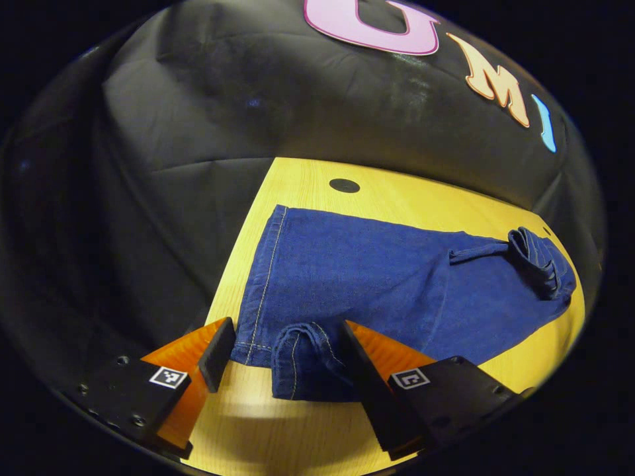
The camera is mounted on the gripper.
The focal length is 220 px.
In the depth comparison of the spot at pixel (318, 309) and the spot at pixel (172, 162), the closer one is the spot at pixel (318, 309).
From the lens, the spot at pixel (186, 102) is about 29.0 cm away.
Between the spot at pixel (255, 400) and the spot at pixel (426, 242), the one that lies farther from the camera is the spot at pixel (426, 242).
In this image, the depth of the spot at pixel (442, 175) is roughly 48.4 cm.
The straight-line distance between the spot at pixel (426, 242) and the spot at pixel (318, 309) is 18.5 cm.
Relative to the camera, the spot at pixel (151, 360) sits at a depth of 6.0 cm.
